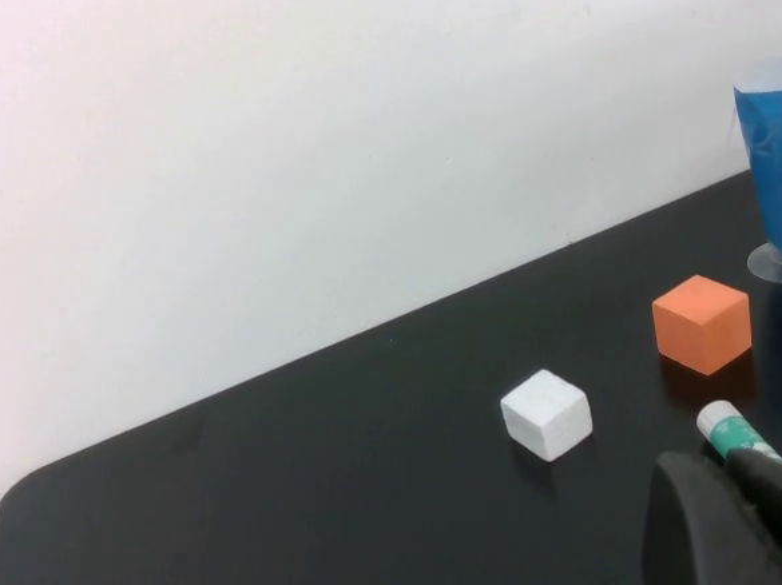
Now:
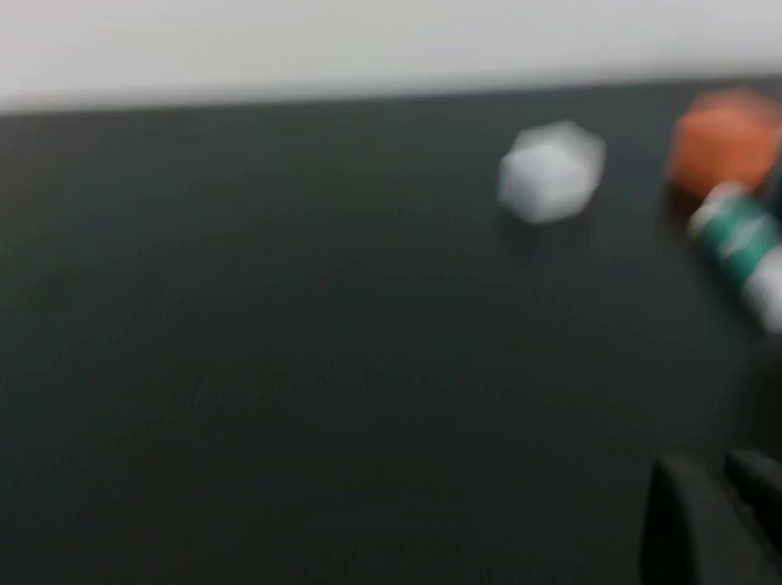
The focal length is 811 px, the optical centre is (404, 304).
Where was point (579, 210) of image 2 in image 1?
[587, 436]
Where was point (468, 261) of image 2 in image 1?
[500, 542]
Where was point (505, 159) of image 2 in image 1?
[502, 388]
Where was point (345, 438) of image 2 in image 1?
out of view
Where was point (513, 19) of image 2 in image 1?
[465, 227]
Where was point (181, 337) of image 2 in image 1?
out of view
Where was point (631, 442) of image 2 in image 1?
out of view
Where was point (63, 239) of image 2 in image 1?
out of view
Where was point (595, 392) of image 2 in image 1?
out of view
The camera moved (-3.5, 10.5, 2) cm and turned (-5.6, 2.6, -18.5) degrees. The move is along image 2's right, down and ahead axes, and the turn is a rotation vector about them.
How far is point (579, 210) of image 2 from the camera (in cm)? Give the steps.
Same point in image 1: (587, 436)
Lens distortion: small
With the camera's turn undone = (587, 436) rotated by (5.6, -2.6, 18.5) degrees = (510, 400)
Parallax in y = 400 - 210 = 190 px
Pixels from centre = 400 - 304 = 96 px
Depth = (focal length · move down - pixels from centre · move ahead) / parallax = (811 · 10.5 - 96 · 2) / 190 = (8515.5 - 192) / 190 = 8323.5 / 190 = 43.8 cm
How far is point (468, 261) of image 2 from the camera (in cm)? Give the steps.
Same point in image 1: (500, 542)
Lens distortion: small
With the camera's turn undone = (500, 542) rotated by (5.6, -2.6, 18.5) degrees = (396, 471)
Parallax in y = 471 - 261 = 210 px
Pixels from centre = 471 - 304 = 167 px
Depth = (focal length · move down - pixels from centre · move ahead) / parallax = (811 · 10.5 - 167 · 2) / 210 = (8515.5 - 334) / 210 = 8181.5 / 210 = 39.0 cm
